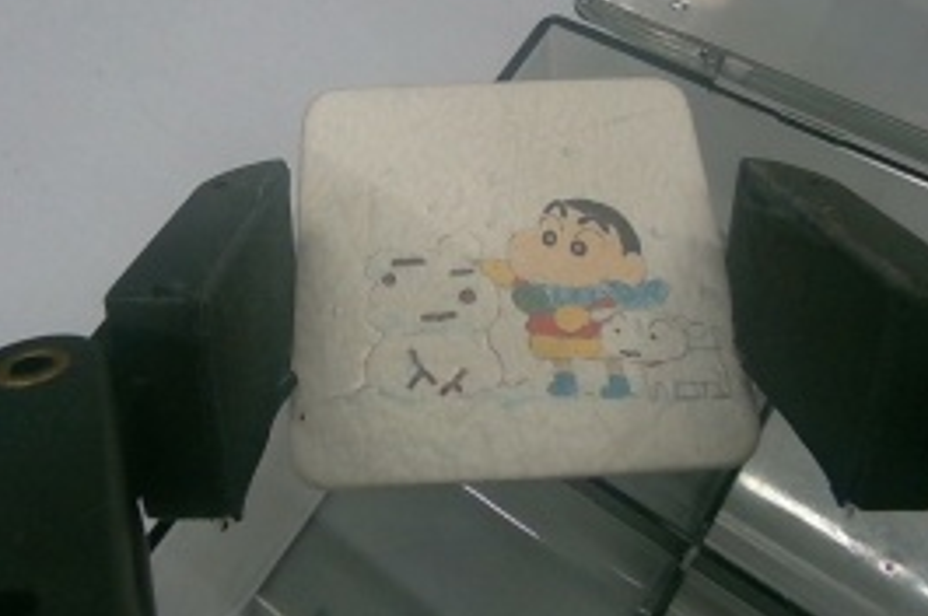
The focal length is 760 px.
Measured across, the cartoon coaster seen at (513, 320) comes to 2.0 inches.
